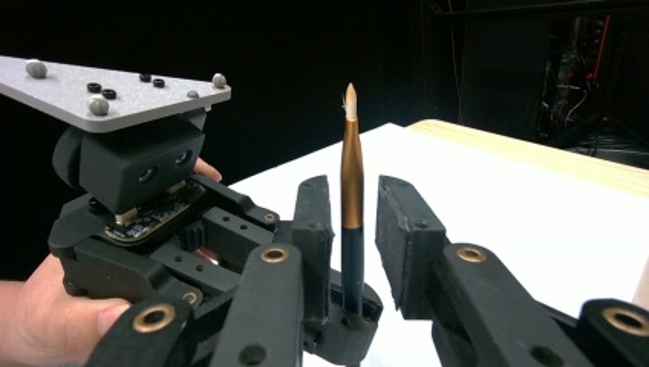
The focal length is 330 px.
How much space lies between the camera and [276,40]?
1.23m

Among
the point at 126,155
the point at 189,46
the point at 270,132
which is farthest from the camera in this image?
the point at 270,132

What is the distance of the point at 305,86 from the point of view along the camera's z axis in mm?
1368

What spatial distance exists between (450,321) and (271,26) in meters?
1.30

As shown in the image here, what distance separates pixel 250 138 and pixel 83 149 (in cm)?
118.9

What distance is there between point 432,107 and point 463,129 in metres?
0.98

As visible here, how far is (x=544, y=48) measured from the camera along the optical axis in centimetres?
131.3

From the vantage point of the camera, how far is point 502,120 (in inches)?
60.54

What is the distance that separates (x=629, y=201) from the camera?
1.093ft

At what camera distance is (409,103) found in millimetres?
1613

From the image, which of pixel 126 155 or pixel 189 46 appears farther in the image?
pixel 189 46

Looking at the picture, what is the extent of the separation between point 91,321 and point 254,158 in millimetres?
1212

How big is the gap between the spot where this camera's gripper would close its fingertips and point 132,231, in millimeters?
86

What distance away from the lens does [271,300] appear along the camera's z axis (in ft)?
0.18

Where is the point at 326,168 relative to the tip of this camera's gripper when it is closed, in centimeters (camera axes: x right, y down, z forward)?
(-0.4, -2.8, 40.6)

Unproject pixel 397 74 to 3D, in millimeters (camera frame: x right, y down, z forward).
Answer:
(352, -522, 1597)

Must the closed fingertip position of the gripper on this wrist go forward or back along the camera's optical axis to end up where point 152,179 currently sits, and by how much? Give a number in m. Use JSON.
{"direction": "forward", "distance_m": 0.018}

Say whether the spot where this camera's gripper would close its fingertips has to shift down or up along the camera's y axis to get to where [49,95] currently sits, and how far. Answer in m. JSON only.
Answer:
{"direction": "up", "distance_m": 0.034}

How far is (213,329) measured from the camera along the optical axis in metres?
0.06

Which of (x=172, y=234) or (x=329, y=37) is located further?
(x=329, y=37)

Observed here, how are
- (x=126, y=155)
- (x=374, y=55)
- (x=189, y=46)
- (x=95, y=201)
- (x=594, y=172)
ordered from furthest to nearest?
(x=374, y=55) → (x=189, y=46) → (x=594, y=172) → (x=95, y=201) → (x=126, y=155)

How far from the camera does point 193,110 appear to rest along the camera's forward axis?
0.14 meters

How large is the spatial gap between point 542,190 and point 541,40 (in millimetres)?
1248

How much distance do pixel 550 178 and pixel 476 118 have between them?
4.361ft

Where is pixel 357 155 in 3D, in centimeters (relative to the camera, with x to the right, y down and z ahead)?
(0.9, -0.7, 9.0)

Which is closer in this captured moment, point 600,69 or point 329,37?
point 329,37

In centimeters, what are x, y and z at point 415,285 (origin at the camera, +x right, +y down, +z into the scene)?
(2.1, 2.3, 7.5)
